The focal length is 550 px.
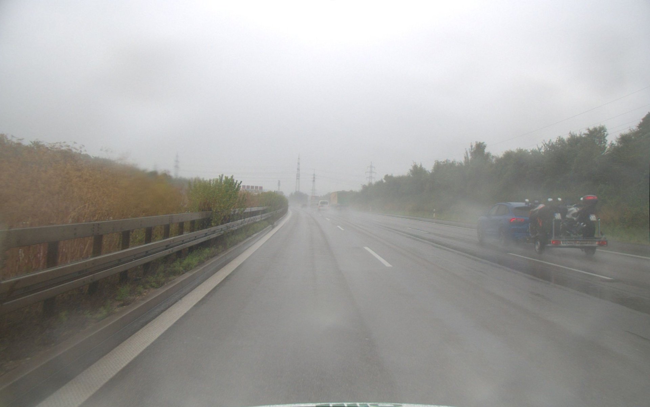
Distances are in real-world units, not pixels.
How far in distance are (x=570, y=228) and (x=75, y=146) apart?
1305 centimetres

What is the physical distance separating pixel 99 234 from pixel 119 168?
157 cm

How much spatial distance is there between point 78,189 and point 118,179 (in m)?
1.16

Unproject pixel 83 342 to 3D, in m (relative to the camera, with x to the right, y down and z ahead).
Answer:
(-2.47, 1.36, 5.48)

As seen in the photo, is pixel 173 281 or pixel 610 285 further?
pixel 610 285

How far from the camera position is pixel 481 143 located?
71466mm

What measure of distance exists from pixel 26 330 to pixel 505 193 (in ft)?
172

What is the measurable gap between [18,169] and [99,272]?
1587 millimetres

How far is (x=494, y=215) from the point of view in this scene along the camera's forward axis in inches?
867

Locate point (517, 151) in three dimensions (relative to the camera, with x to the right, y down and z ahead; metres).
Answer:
(18.28, -4.54, 53.39)

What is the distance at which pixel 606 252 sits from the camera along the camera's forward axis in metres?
15.4

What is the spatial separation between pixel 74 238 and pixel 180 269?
3.81 m

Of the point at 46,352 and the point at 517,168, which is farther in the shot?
the point at 517,168

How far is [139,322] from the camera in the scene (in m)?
6.68

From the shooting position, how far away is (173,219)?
11.5 metres

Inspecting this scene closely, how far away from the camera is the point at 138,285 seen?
8955 mm

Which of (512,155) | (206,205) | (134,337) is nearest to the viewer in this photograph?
(134,337)

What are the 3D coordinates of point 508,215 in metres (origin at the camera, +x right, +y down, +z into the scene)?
(6.59, 0.54, 20.17)

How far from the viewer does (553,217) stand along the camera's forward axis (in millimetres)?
16867

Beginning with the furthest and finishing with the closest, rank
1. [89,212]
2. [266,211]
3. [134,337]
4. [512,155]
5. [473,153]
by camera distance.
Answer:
1. [473,153]
2. [512,155]
3. [266,211]
4. [89,212]
5. [134,337]

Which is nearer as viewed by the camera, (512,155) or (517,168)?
(517,168)

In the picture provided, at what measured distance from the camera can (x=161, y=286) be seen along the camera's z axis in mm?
9110

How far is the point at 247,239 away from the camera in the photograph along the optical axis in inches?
813
